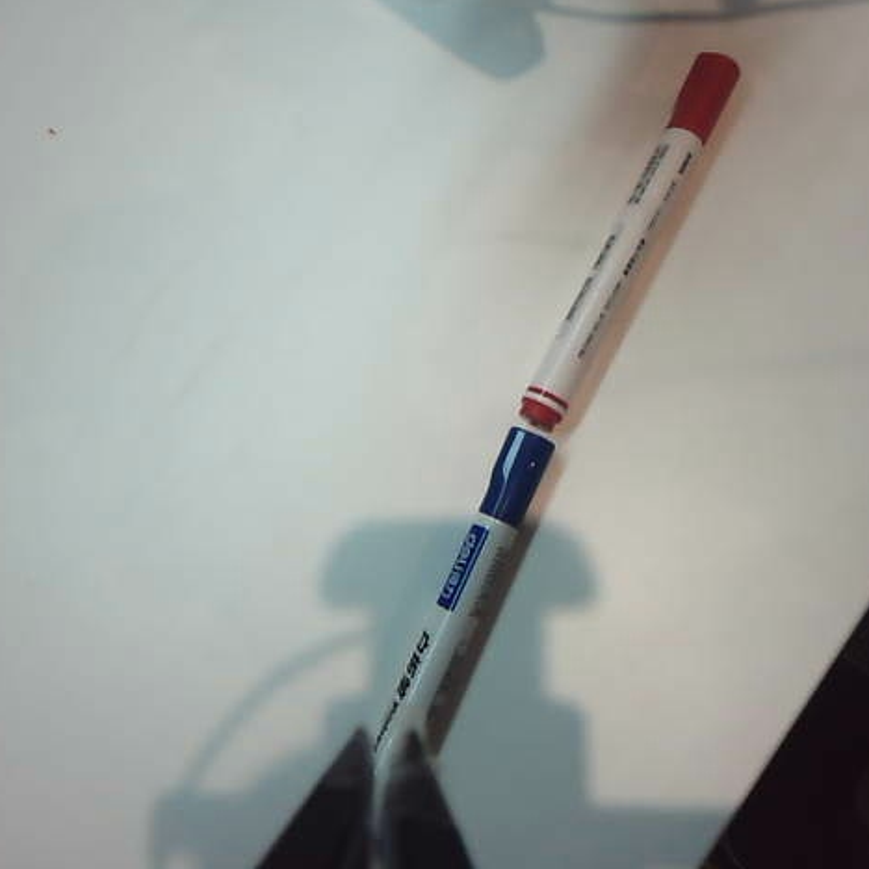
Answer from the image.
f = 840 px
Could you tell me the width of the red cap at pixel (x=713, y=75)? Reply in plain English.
The width across the red cap at pixel (x=713, y=75) works out to 1.5 centimeters.
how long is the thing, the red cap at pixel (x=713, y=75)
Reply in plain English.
Taking its longest dimension, the red cap at pixel (x=713, y=75) measures about 3.0 centimeters.
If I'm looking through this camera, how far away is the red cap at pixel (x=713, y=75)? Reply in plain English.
Relative to the camera, the red cap at pixel (x=713, y=75) sits at a depth of 29.3 centimeters.
